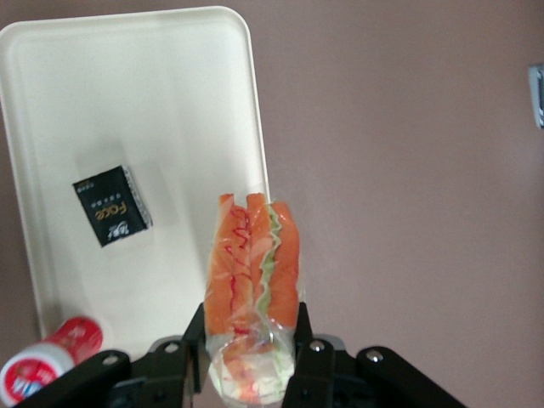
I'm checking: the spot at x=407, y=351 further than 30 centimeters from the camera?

yes

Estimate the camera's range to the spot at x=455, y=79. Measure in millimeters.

389 millimeters

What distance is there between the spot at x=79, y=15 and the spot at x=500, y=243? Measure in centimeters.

55.8 centimeters

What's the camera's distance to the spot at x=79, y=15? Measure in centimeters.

35.0 centimeters

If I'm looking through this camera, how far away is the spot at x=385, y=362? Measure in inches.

3.8 inches

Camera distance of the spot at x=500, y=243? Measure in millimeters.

407 millimeters

